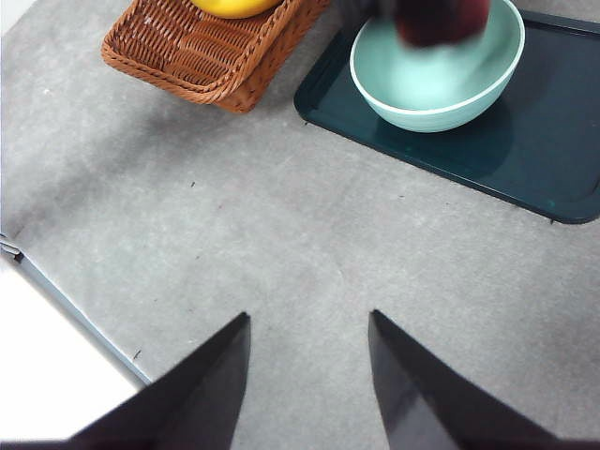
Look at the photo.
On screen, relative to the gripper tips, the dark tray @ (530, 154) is higher.
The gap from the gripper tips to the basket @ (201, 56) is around 41.2 cm.
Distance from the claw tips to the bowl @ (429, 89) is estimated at 28.8 cm.
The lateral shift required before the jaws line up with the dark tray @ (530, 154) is 16.0 cm right.
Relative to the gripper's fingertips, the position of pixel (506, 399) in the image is lower.
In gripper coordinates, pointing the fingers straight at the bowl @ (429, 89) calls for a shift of 10.1 cm right and 4.9 cm up.
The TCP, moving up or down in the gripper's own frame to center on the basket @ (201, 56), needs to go 7.5 cm up.
